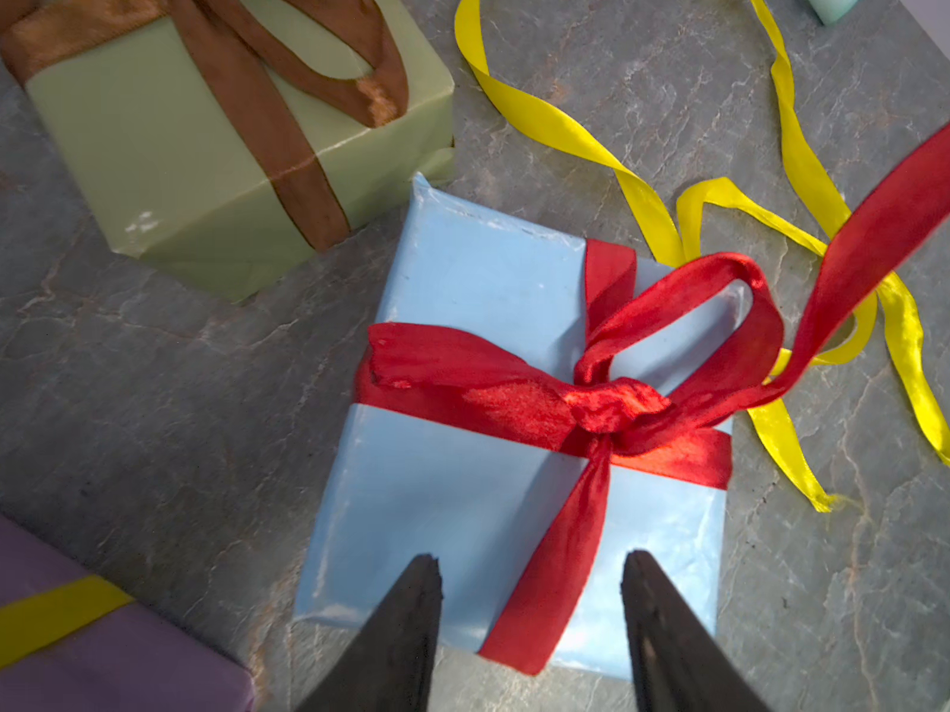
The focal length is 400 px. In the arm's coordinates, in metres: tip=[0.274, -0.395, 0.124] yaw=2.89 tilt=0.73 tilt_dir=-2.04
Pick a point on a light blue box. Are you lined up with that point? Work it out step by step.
Light blue box: pixel (473, 505)
Going straight down, the gripper lands at: (508, 554)
Gap right in the image ≈ -0.011 m
Gap up in the image ≈ 0.013 m
Image right, in the arm's axes = (cos(yaw), sin(yaw)) = (cos(2.89), sin(2.89)) = (-0.969, 0.249)
Image up, in the arm's axes = (-sin(yaw), cos(yaw)) = (-0.249, -0.969)
Move = gap right * image right + gap up * image up = -0.011 * (-0.969, 0.249) + 0.013 * (-0.249, -0.969) = (0.007, -0.015) m
New position = tip + move = (0.274, -0.395) + (0.007, -0.015) = (0.281, -0.410) m
Distance to move = sqrt(0.007^2 + (-0.015)^2) = 0.017 m
Lined up (within 0.02 m)? 0.017 < 0.02, so yes
